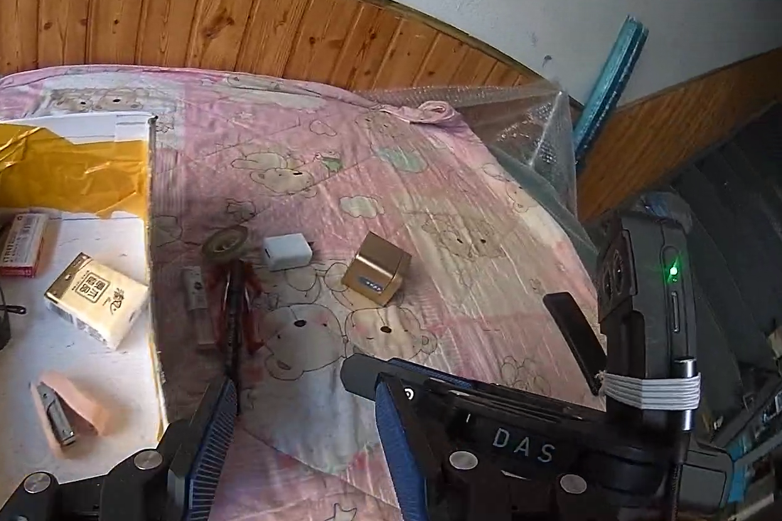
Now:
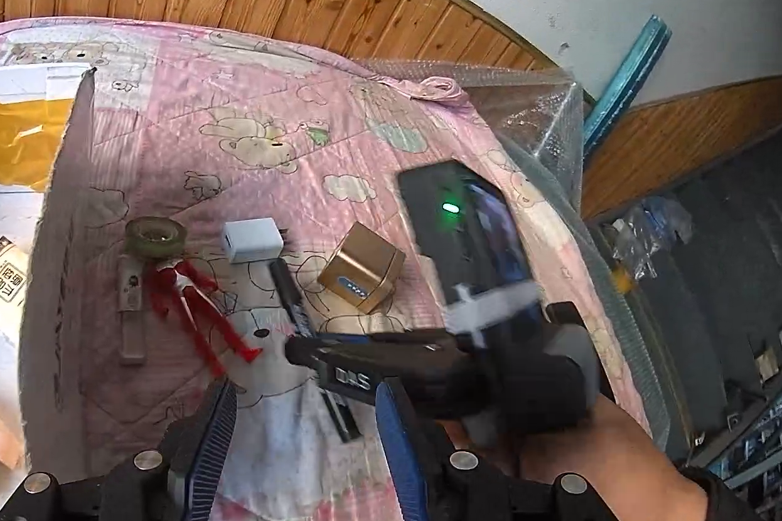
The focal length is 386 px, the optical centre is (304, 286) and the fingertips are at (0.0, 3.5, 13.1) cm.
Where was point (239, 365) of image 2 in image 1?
[284, 348]
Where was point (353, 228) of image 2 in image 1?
[367, 237]
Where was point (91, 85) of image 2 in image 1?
[154, 131]
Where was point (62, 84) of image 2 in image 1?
[129, 129]
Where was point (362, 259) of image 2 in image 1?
[376, 260]
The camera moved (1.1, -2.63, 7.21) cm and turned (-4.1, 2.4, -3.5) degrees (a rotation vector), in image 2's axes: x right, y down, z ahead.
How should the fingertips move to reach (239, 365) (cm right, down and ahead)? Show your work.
In image 1: (284, 348)
Lens distortion: small
Without the rotation = (284, 348) rotated by (4.1, -2.4, 3.5) degrees = (265, 318)
Disparity in y = 318 - 365 = -47 px
Pixels from centre = 318 - 286 = 32 px
Depth = (focal length * move down - pixels from centre * move ahead) / disparity = (386 * (-2.63) - 32 * 7.21) / (-47) = (-1015.18 - 230.72) / (-47) = -1245.9 / (-47) = 26.5 cm
Right of the camera ~ -4.6 cm
Down from the camera ~ 5.6 cm
From the fingertips = (right, down, depth) - fingertips = (-4.6, 5.6, 26.5) - (0.0, 3.5, 13.1) = (-4.6, 2.1, 13.4) cm
Between the fingers? no
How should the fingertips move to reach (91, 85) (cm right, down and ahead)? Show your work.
In image 1: (154, 131)
Lens distortion: too large to triangulate
Estimated depth ~ 19.7 cm
Right of the camera ~ -13.8 cm
Down from the camera ~ -13.0 cm
From the fingertips = (right, down, depth) - fingertips = (-13.8, -13.0, 19.7) - (0.0, 3.5, 13.1) = (-13.8, -16.5, 6.6) cm
Between the fingers? no
